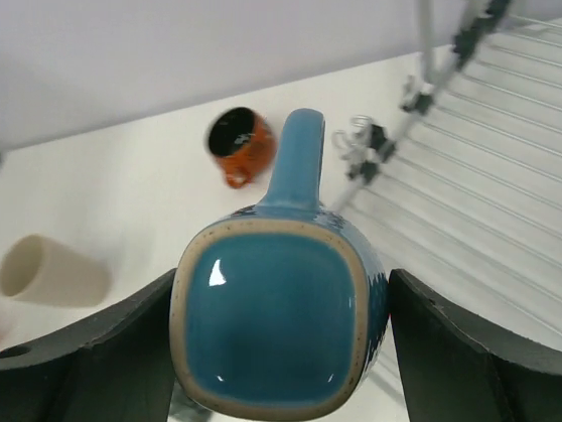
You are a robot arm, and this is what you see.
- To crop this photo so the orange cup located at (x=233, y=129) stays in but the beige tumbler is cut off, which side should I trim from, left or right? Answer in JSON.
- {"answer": "left"}
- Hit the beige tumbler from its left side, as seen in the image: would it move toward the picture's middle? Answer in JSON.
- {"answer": "yes"}
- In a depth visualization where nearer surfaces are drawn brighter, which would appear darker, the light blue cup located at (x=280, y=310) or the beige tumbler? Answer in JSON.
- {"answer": "the beige tumbler"}
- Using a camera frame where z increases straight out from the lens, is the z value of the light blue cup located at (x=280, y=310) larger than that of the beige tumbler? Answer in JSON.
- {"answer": "no"}
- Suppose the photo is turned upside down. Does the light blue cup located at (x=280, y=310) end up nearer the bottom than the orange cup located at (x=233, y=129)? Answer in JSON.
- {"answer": "no"}
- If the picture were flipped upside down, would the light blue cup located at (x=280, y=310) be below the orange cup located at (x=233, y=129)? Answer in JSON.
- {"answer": "no"}
